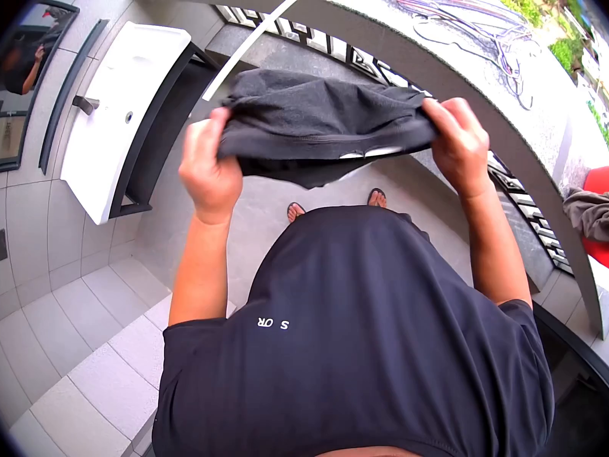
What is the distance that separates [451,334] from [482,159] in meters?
0.217

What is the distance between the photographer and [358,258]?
0.817 ft

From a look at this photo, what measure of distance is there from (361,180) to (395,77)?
61.6 cm

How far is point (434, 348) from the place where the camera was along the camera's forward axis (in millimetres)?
151

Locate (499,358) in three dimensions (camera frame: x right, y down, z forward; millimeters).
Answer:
(159, 104, 117)

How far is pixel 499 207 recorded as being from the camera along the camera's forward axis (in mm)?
257

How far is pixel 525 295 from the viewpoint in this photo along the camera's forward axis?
23.0 cm

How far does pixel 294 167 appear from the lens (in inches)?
11.30

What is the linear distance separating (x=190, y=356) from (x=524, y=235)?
5.392ft

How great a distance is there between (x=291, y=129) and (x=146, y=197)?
108.5 centimetres

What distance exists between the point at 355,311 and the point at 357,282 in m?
0.034

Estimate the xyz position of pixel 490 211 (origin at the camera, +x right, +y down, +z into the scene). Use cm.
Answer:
(26.3, -2.8, 25.4)

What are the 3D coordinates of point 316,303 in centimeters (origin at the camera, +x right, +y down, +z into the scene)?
(1.1, 7.1, 21.7)

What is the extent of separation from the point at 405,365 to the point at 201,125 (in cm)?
31.0

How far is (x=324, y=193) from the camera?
1299 mm

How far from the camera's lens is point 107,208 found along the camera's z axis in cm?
66.4

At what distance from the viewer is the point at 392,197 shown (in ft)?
4.164

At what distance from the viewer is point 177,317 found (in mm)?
315
